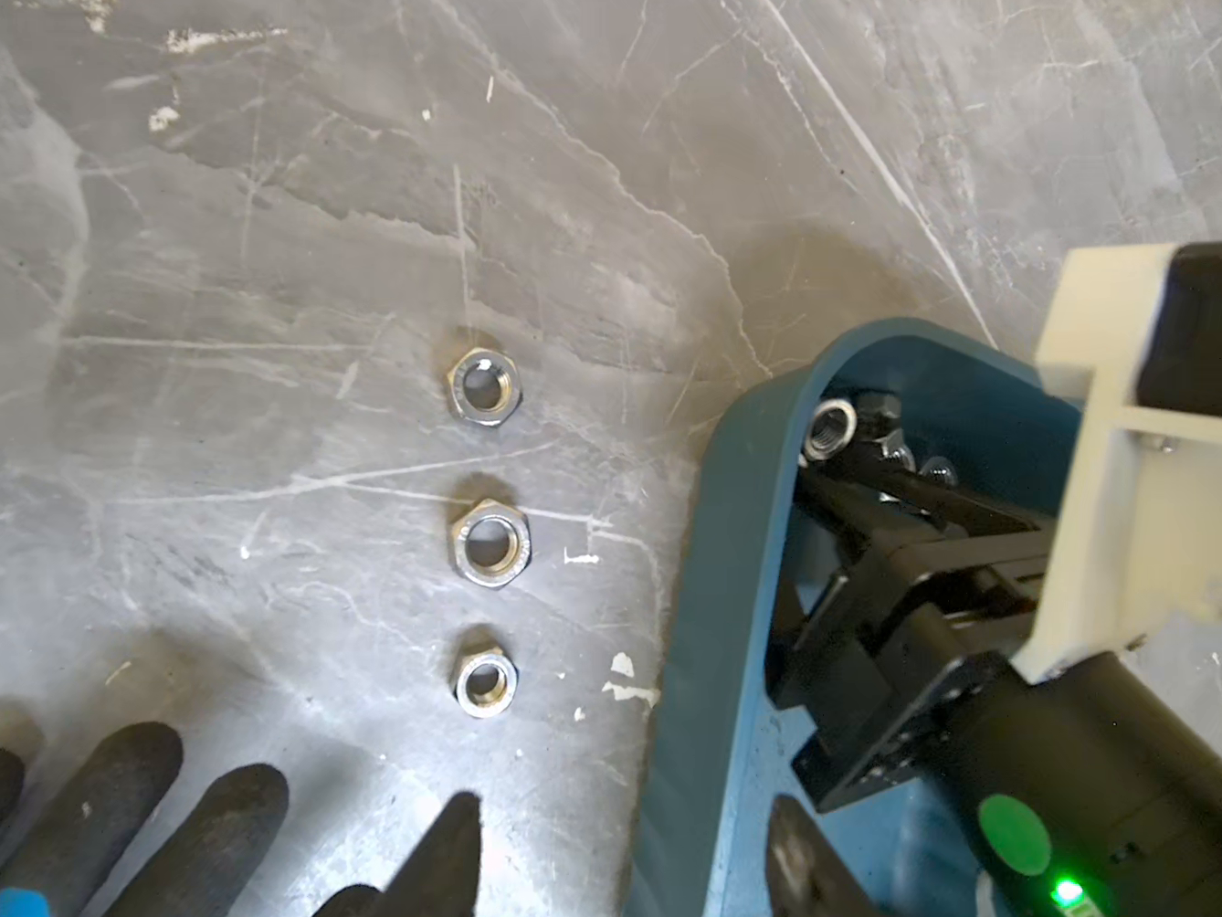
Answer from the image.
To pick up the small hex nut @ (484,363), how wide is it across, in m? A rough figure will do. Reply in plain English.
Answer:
I'd say 0.02 m.
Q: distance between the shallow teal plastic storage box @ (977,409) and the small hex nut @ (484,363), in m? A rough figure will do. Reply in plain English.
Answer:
Somewhere around 0.18 m.
